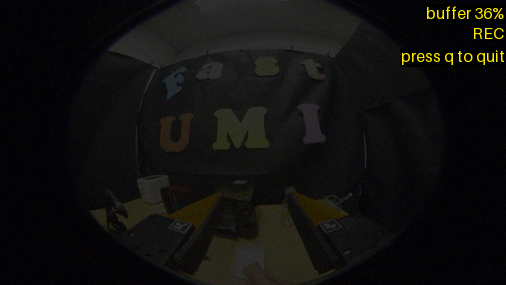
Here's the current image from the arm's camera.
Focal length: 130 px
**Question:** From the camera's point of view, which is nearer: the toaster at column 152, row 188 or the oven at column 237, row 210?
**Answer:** The oven sits closer.

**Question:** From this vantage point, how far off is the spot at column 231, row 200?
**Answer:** 0.340 metres, roughly.

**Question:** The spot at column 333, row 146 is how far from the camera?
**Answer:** Its depth is about 0.733 metres.

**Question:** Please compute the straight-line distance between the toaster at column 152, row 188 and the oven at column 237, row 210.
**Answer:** Somewhere around 0.598 metres.

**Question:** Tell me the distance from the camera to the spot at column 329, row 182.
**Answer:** Its depth is about 0.710 metres.

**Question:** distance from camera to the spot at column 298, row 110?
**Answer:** Estimated at 0.792 metres.

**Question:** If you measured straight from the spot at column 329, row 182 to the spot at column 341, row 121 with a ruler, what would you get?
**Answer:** roughly 0.497 metres

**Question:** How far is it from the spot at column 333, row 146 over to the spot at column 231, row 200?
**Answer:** 0.747 metres

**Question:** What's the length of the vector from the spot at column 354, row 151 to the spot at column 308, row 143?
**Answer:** Looks like 0.386 metres.

